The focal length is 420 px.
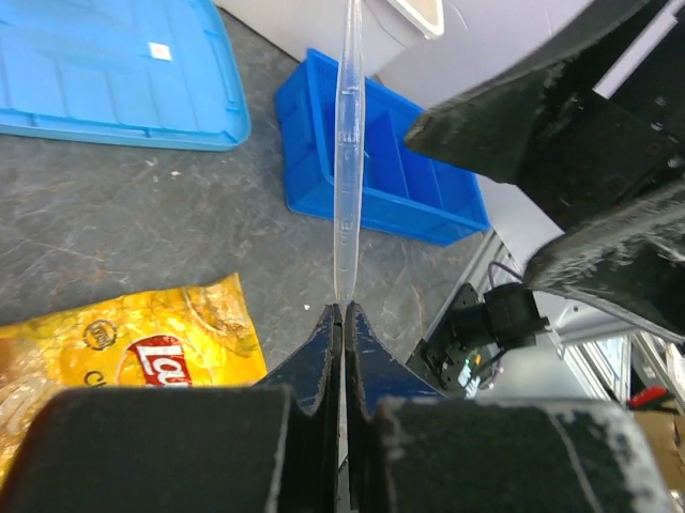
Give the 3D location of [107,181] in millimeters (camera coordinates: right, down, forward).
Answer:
(-225, -72, 388)

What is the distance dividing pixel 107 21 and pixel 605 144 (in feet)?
1.614

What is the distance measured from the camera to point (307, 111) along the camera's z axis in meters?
0.504

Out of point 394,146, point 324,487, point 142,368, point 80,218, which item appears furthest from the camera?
point 394,146

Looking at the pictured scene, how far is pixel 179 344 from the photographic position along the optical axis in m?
0.370

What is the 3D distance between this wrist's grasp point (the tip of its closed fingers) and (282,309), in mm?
326

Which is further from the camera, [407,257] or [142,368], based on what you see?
[407,257]

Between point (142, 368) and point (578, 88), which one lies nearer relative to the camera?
point (578, 88)

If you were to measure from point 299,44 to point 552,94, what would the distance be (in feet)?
1.755

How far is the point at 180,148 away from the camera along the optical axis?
17.57 inches

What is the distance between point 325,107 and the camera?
621mm

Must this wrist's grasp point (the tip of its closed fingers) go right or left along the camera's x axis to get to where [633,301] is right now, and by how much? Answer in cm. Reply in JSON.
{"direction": "right", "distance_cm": 9.6}

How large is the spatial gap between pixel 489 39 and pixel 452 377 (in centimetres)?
56.7

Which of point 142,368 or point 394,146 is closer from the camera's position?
point 142,368

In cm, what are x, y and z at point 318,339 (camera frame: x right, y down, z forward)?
(-0.8, 2.1, 10.7)

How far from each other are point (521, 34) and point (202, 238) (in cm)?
61.3

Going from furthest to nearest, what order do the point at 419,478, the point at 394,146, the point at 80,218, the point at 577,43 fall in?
the point at 394,146 → the point at 80,218 → the point at 577,43 → the point at 419,478

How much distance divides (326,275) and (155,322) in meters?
0.220

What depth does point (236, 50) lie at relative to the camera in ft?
1.846

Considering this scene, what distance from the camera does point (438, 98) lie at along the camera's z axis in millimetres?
805

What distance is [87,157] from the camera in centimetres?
38.3

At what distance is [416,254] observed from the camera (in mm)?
670

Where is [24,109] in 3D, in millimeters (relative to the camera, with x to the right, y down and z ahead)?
(-278, -127, 355)

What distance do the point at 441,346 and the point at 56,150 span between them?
0.519 m

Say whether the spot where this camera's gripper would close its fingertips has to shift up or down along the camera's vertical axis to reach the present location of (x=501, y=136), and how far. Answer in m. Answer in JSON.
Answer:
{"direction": "up", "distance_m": 0.070}

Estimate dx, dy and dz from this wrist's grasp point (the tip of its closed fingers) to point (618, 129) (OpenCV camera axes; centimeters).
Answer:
(11.2, -7.2, 2.1)

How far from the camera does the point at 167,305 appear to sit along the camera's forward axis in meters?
0.370
